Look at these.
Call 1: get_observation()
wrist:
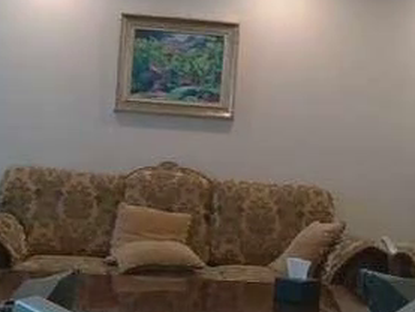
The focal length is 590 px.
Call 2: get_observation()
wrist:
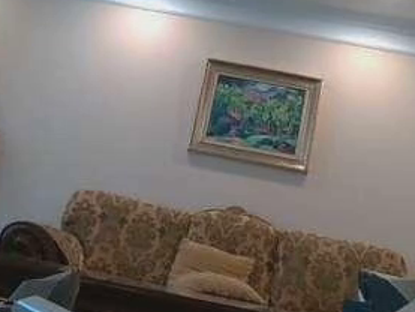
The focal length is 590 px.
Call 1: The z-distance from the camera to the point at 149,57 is 3.89 m.
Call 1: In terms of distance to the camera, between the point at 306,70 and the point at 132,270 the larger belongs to the point at 306,70.
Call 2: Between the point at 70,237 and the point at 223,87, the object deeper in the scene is the point at 223,87.
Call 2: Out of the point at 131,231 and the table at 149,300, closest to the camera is the table at 149,300.
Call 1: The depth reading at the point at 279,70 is 3.98 m.
